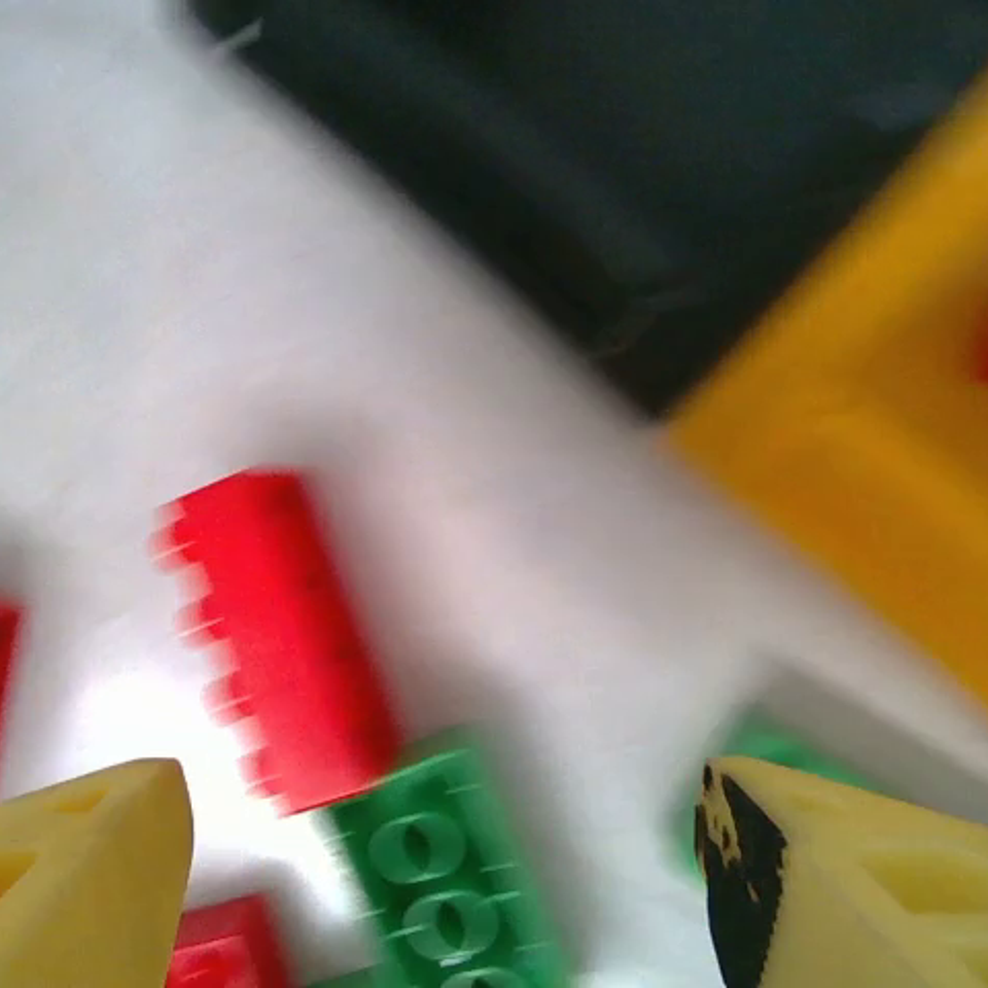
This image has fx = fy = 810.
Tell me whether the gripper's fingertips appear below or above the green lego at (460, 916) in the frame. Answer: In the frame, the gripper's fingertips are above the green lego at (460, 916).
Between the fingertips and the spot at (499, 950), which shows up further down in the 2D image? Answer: In the 2D image, the spot at (499, 950) appears further down.
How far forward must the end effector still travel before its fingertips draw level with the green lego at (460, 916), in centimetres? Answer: 4 centimetres forward.
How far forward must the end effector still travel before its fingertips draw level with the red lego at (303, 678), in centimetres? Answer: 5 centimetres forward.
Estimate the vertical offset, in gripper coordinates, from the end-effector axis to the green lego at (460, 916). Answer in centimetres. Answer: The up/down move of the end effector in its own frame that lines it up with the green lego at (460, 916) is 7 centimetres down.
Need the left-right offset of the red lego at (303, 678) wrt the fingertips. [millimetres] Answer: Roughly 25 millimetres left for the red lego at (303, 678).
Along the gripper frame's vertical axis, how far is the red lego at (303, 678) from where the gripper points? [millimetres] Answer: The TCP, moving up or down in the end effector's frame to center on the red lego at (303, 678), needs to go 24 millimetres down.
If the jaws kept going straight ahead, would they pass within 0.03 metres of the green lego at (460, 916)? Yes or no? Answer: No.
